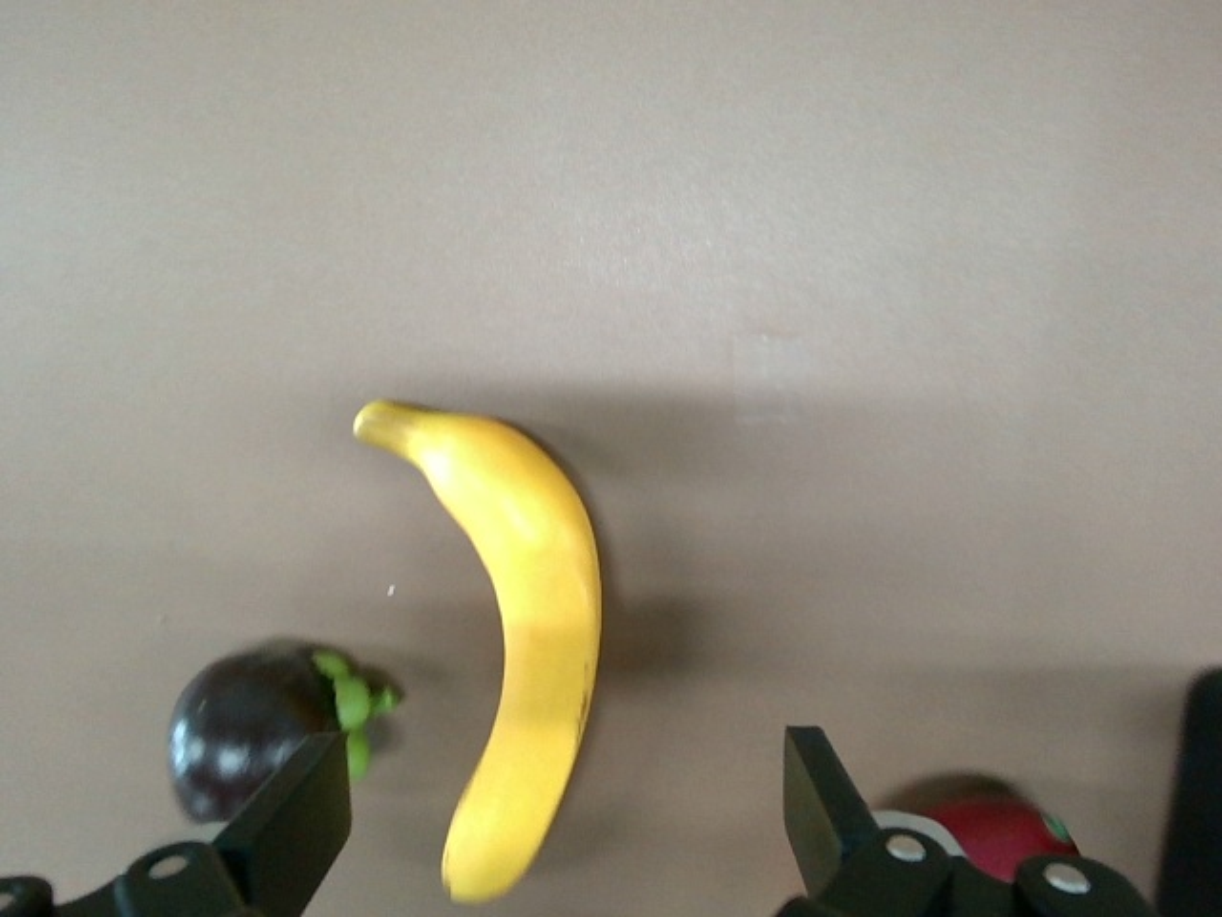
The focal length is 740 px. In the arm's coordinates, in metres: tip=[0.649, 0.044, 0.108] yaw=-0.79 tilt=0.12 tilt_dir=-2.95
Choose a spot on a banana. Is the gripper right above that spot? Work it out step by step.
Banana: at (516, 505)
Going straight down, the gripper lands at: (605, 595)
Gap right in the image ≈ -0.028 m
Gap up in the image ≈ 0.035 m
Image right, in the arm's axes = (cos(yaw), sin(yaw)) = (cos(-0.79), sin(-0.79)) = (0.704, -0.710)
Image up, in the arm's axes = (-sin(yaw), cos(yaw)) = (0.710, 0.704)
Move = gap right × image right + gap up × image up = -0.028 × (0.704, -0.710) + 0.035 × (0.710, 0.704) = (0.005, 0.045) m
Goal = tip + move = (0.649, 0.044) + (0.005, 0.045) = (0.654, 0.089) m
Length of the move = √(0.005² + 0.045²) = 0.045 m
Lined up (within 0.02 m)? 0.045 ≥ 0.02, so no
